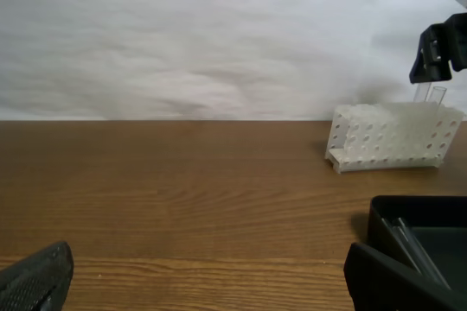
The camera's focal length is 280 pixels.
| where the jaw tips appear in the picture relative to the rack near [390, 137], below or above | below |
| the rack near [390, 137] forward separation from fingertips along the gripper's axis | 0.339 metres |
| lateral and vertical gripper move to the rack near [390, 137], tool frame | right: 0.259 metres; down: 0.090 metres |
